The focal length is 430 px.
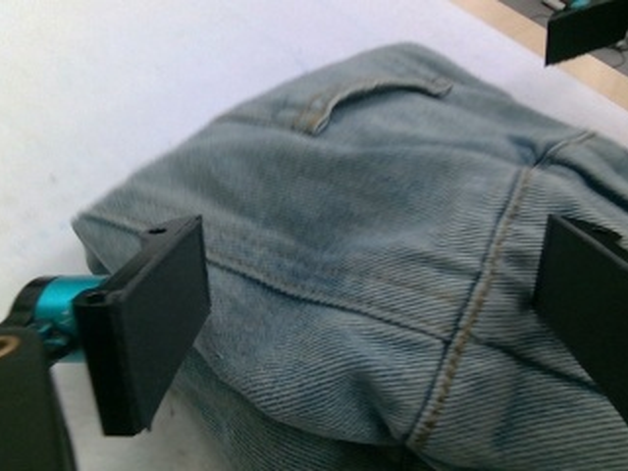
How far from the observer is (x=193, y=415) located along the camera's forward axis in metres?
0.132

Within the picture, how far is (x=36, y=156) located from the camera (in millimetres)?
177

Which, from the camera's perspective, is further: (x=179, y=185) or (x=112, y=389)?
(x=179, y=185)

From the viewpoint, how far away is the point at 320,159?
0.389ft

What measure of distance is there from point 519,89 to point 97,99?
271mm

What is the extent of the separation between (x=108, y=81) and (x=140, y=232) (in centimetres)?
14.0

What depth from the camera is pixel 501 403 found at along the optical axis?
0.291 ft

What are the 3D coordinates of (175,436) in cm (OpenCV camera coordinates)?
(-4.1, 6.0, 12.8)

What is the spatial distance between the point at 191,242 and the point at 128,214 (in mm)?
33

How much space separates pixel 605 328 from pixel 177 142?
18.0cm

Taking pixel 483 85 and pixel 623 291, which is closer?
pixel 623 291

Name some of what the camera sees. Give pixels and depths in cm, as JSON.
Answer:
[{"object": "jeans", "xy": [389, 265], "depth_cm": 10.2}]

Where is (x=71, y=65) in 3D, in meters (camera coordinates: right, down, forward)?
(-0.119, -0.083, 0.213)

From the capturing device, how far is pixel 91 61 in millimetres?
218

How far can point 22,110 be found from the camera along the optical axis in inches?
7.48

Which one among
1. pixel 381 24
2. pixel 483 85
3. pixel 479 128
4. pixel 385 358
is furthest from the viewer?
pixel 381 24

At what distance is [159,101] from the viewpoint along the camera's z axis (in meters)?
0.211

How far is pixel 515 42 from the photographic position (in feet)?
1.145
